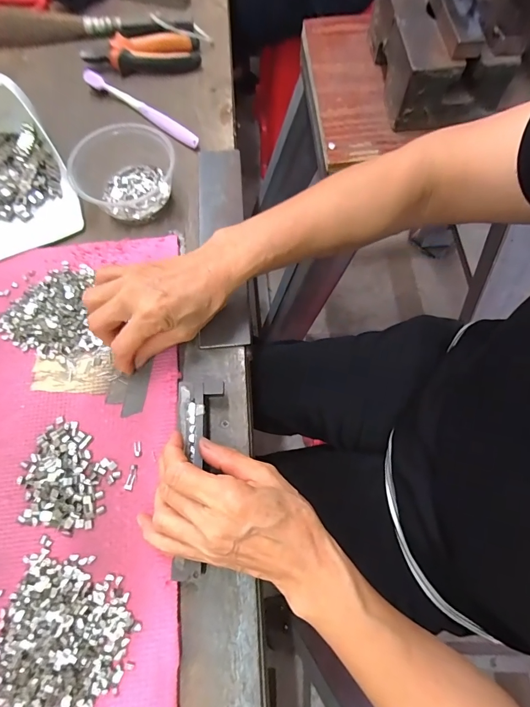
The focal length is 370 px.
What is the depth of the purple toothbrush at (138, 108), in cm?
46.2
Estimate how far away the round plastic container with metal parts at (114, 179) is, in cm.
40.0
